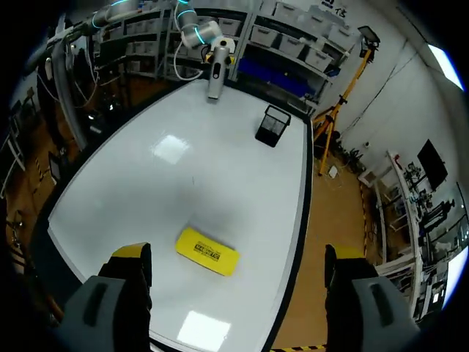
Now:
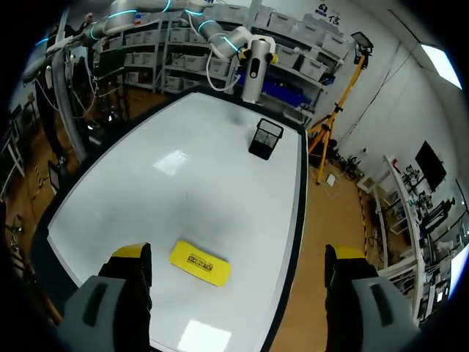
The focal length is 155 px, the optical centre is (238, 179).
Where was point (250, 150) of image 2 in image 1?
[256, 137]
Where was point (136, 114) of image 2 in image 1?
[138, 102]
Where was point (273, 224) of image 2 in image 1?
[280, 212]
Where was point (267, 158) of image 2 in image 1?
[273, 146]
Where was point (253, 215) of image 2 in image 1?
[261, 202]
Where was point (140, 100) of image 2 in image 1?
[142, 88]
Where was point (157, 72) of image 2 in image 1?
[159, 61]
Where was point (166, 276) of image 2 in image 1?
[171, 266]
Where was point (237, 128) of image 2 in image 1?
[242, 116]
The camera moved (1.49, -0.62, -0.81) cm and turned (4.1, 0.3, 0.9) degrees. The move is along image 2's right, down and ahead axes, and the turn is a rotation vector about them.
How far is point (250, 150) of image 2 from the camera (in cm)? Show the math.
Same point in image 1: (256, 137)
Lens distortion: small
Without the rotation = (256, 137) rotated by (-4.1, -0.3, -0.9) degrees = (254, 148)
Parallax in x = 254 - 250 = 4 px, too small to triangulate
Depth by eye ~ 49.0 cm
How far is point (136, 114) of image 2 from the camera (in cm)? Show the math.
Same point in image 1: (138, 102)
Lens distortion: too large to triangulate
Depth by eye ~ 170.5 cm
